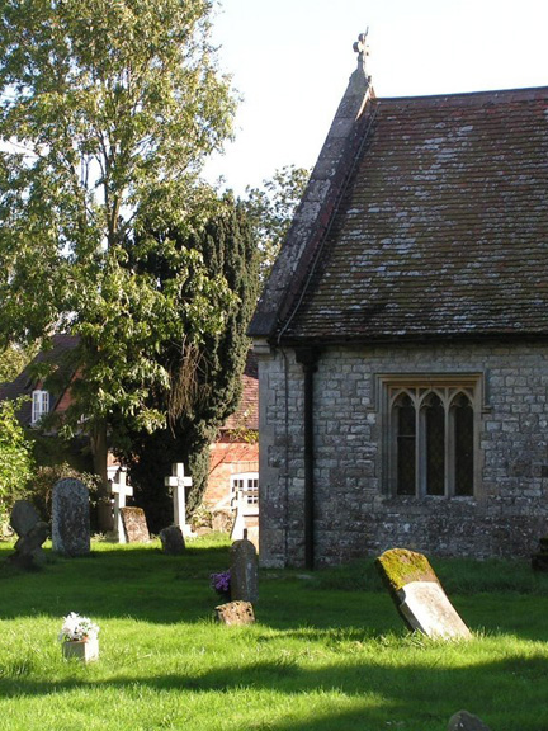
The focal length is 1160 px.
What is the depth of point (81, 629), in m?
9.766
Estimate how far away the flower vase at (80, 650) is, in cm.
975.0
